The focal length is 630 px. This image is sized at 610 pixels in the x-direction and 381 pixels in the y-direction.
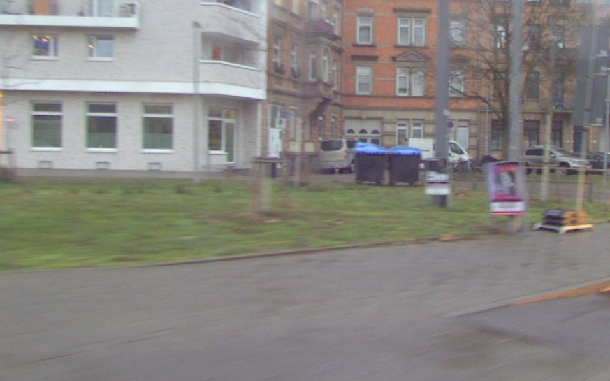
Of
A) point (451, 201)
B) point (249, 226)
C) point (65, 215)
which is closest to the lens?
point (249, 226)

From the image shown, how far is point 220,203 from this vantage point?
46.8ft

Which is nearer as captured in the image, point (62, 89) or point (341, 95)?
point (62, 89)

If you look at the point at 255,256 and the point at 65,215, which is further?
the point at 65,215

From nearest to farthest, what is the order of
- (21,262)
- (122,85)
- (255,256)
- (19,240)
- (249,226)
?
(21,262), (255,256), (19,240), (249,226), (122,85)

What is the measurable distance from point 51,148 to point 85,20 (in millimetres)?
6360

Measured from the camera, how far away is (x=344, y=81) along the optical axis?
46.6 metres

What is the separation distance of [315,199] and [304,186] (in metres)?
4.43

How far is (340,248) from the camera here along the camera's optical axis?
836 cm

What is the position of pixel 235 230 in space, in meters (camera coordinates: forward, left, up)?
(9.67, 1.06, -0.58)

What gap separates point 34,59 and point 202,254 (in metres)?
26.9

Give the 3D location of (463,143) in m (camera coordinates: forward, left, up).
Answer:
(43.44, -10.85, 3.10)

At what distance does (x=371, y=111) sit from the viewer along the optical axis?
1844 inches

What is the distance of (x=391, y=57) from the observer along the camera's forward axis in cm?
4669

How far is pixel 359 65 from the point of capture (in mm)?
46787

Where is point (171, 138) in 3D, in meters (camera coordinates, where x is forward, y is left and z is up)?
(32.04, 6.83, 2.55)

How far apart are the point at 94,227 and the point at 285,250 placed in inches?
149

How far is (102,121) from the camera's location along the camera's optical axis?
35.8 metres

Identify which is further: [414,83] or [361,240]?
[414,83]

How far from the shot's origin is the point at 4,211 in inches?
458

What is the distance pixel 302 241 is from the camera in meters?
8.63

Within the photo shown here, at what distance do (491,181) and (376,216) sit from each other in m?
2.44

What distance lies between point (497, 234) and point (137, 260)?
6098 millimetres
